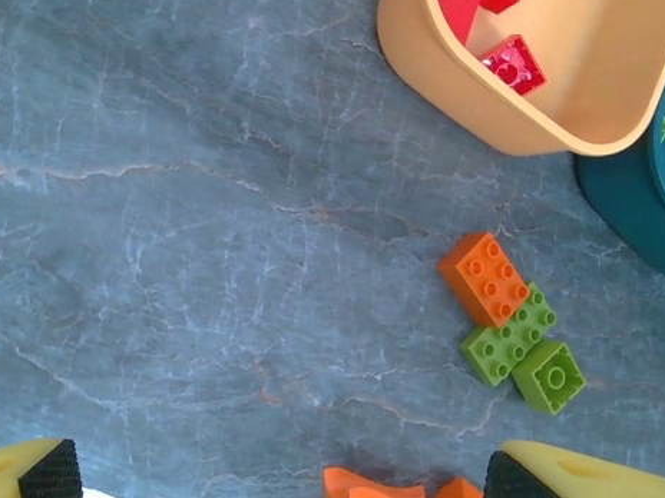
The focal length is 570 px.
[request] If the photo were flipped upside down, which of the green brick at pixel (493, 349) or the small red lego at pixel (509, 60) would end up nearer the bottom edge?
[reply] the small red lego
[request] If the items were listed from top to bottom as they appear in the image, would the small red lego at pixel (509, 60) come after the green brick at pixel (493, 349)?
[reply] no
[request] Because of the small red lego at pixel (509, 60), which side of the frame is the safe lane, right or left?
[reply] left
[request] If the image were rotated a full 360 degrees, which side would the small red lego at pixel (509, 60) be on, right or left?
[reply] right
